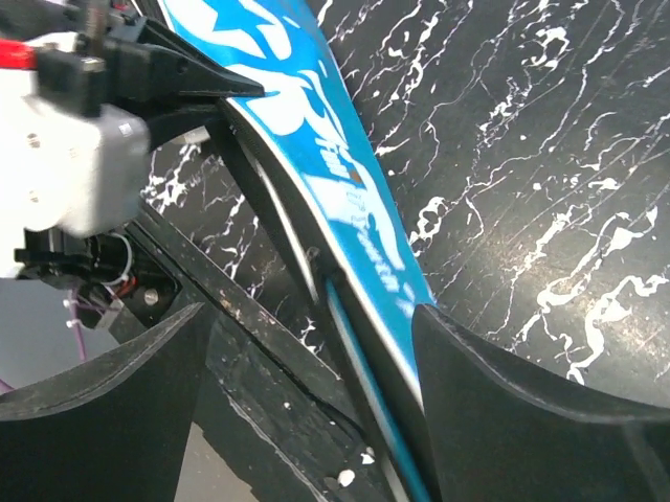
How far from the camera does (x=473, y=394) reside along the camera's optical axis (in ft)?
0.308

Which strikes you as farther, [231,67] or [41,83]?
[231,67]

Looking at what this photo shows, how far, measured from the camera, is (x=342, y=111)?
1.213 feet

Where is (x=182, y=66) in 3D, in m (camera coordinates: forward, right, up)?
(0.223, -0.076, 0.092)

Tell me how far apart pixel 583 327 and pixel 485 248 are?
0.104 m

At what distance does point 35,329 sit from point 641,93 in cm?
75.8

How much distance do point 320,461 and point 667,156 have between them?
41.4 centimetres

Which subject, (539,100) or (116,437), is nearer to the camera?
(116,437)

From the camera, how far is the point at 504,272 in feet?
1.361

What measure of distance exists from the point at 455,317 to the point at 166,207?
36.9 cm

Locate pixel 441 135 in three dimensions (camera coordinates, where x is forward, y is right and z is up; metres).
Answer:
(0.454, 0.105, 0.115)

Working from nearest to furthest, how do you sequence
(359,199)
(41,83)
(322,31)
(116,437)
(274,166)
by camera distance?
1. (116,437)
2. (41,83)
3. (274,166)
4. (359,199)
5. (322,31)

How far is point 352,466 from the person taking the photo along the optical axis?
0.436 meters

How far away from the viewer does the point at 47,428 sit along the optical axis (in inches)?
2.29

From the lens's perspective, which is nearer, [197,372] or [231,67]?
[197,372]

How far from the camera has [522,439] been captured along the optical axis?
0.238ft

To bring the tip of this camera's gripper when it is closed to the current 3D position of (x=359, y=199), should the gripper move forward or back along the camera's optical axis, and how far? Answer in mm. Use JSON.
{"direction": "forward", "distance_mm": 128}

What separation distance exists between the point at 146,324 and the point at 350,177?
374 millimetres

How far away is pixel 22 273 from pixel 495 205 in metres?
0.468

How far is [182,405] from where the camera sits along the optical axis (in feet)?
0.390

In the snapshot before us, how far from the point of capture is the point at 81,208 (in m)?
0.147

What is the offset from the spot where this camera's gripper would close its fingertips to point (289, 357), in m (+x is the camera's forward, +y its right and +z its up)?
(0.332, -0.041, -0.092)

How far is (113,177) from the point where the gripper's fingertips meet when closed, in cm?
8.2

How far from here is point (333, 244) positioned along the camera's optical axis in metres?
0.222

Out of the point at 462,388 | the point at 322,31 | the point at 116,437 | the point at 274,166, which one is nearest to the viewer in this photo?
the point at 116,437

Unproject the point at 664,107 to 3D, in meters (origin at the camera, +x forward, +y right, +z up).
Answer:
(0.392, 0.278, 0.122)

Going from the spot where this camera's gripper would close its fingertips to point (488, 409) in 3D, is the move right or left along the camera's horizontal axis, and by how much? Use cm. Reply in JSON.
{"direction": "right", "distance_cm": 3.7}
